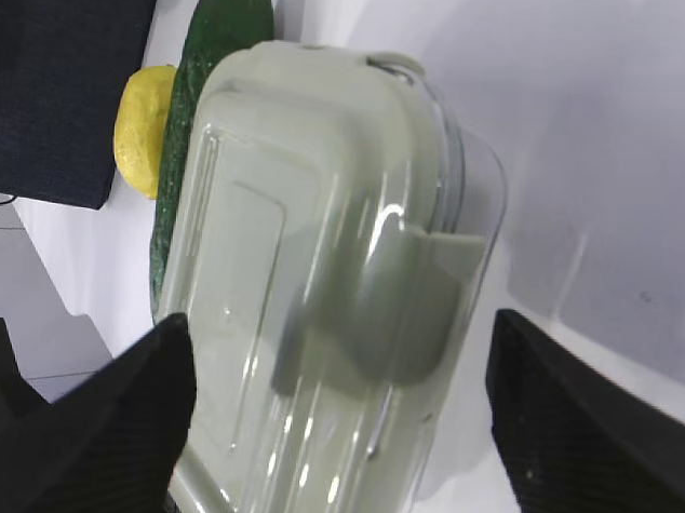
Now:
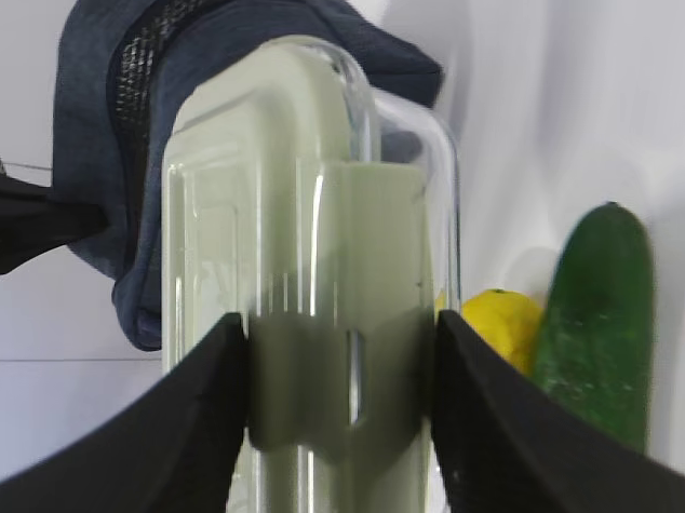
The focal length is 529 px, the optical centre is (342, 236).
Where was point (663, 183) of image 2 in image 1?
out of view
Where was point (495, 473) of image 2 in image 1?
on the gripper
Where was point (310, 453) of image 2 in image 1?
out of view
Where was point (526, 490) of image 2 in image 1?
on the gripper
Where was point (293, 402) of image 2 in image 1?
out of view
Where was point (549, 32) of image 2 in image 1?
out of view
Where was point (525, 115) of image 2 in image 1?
out of view
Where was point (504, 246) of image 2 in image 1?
hidden
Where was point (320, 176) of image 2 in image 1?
moved
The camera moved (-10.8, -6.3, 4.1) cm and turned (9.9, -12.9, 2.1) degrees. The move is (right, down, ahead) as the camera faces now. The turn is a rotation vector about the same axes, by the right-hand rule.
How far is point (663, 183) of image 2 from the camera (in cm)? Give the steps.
Same point in image 1: out of view, so can't triangulate
Depth by eye: about 22.1 cm
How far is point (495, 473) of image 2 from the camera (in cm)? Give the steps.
Same point in image 1: it moves with the camera, so can't triangulate
Depth by eye: about 7.6 cm
